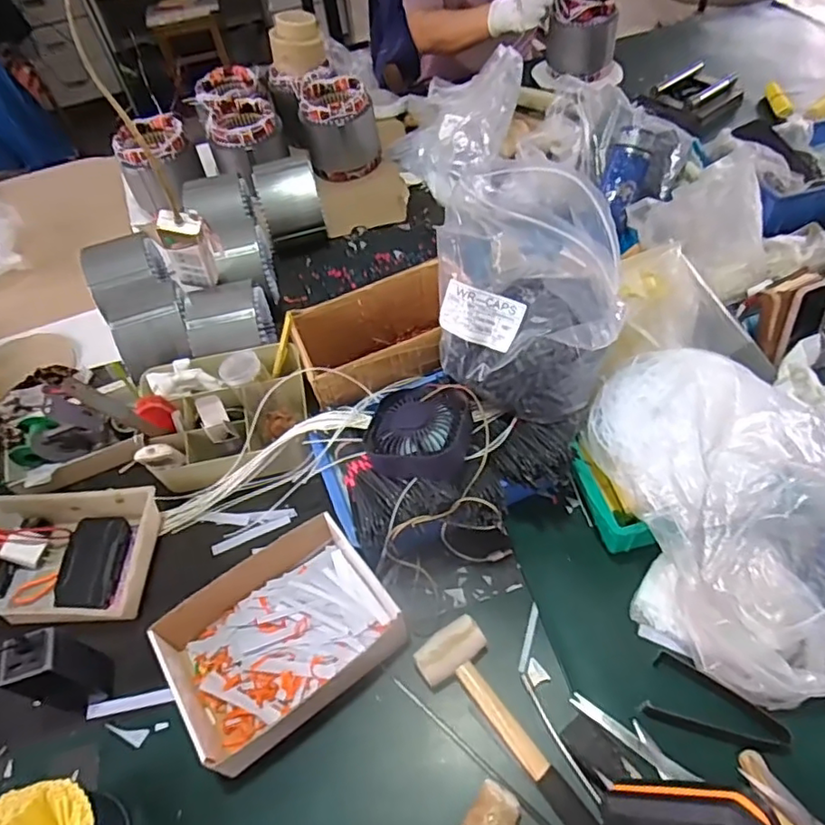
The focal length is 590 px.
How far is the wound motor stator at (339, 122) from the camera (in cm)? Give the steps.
Edges: (327, 77), (351, 180)
Actual size ~ 23.0 cm
Apparent size = sqrt((351 - 327)**2 + (180 - 77)**2) = 106 px
Depth = focal length * actual size / apparent size = 590 * 23.0 / 106 = 128.0 cm
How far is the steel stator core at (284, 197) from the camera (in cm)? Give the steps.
Edges: (280, 159), (297, 236)
Actual size ~ 15.2 cm
Apparent size = sqrt((297 - 280)**2 + (236 - 159)**2) = 79 px
Depth = focal length * actual size / apparent size = 590 * 15.2 / 79 = 113.5 cm
